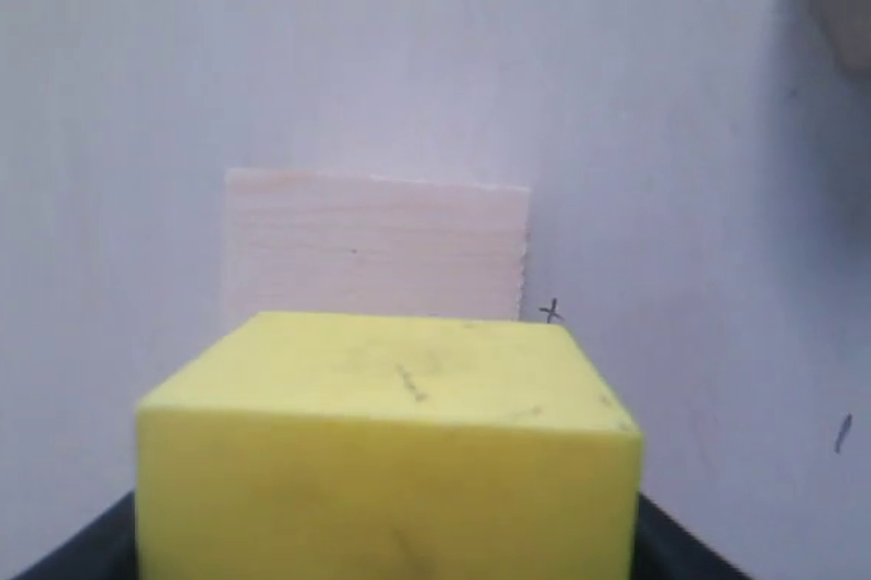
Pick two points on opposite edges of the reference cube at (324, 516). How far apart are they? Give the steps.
Actual size ≈ 6.0 cm
Edge pixels: (138, 516), (634, 516)
Size in the image = 634 - 138 = 496 px
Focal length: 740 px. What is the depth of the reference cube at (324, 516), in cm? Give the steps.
Distance from the camera = focal length · actual size / size in the image = 740 · 6.0 / 496 = 9.0 cm
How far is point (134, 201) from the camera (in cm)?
27.9
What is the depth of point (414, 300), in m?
0.185
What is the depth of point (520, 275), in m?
0.183
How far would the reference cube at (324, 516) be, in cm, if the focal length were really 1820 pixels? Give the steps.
Distance from the camera = focal length · actual size / size in the image = 1820 · 6.0 / 496 = 22.0 cm
